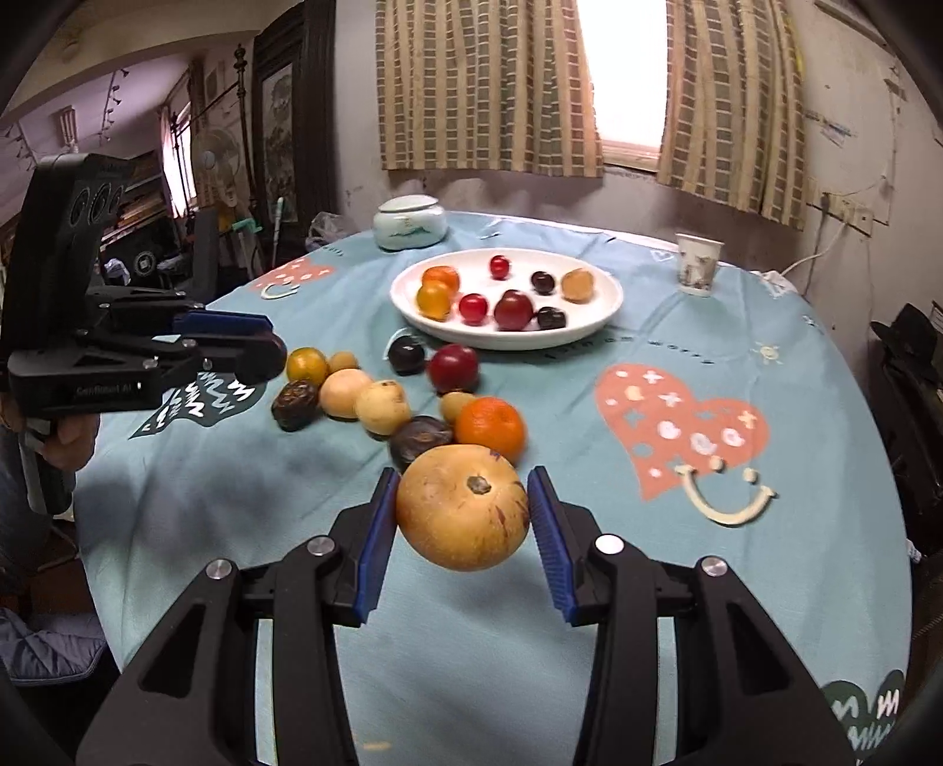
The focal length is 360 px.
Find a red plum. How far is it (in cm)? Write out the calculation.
Pixel: (452, 367)
Opposite edges: (426, 371), (479, 367)
Apparent span = √((479 − 426)² + (371 − 367)²) = 53 px
Actual span ≈ 4.0 cm
Depth = focal length × actual span ÷ apparent span = 360 × 4.0 ÷ 53 = 27.2 cm
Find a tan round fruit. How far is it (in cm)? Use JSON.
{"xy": [463, 516], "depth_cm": 9.6}
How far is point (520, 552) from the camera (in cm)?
17.8
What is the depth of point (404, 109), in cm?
111.6
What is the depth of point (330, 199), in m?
1.545
